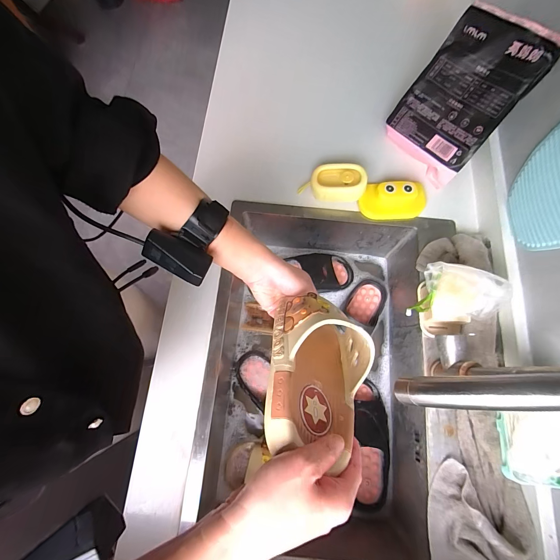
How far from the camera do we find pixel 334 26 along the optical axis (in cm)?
98.8

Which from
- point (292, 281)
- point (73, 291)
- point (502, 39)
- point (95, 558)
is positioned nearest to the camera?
point (95, 558)

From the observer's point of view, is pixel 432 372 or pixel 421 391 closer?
pixel 421 391

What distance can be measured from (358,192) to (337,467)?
0.46 meters

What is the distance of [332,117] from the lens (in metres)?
1.25

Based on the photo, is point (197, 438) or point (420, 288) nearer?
point (197, 438)

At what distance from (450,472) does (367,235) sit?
0.44 metres

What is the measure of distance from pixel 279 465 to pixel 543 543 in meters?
0.45

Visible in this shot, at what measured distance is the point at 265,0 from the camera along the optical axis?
3.201 ft

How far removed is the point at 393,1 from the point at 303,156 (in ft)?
2.18

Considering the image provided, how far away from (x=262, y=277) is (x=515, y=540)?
19.78 inches

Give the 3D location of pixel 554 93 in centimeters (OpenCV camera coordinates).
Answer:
(42.3, -28.7, 45.6)

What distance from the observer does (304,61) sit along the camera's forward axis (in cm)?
112.2

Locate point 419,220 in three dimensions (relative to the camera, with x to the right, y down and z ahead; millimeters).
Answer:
(276, -117, 586)

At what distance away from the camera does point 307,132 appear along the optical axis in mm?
1357

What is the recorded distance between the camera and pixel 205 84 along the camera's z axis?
165.4 cm

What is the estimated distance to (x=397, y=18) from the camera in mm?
895

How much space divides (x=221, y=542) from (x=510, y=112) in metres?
0.70

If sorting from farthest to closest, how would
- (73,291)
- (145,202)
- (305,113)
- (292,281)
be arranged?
1. (305,113)
2. (292,281)
3. (145,202)
4. (73,291)

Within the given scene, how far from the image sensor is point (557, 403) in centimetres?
18.4

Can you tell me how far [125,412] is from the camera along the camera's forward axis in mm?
319

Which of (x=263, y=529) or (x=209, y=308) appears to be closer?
(x=263, y=529)

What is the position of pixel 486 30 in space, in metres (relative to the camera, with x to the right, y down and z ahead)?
(0.349, -0.422, 0.501)
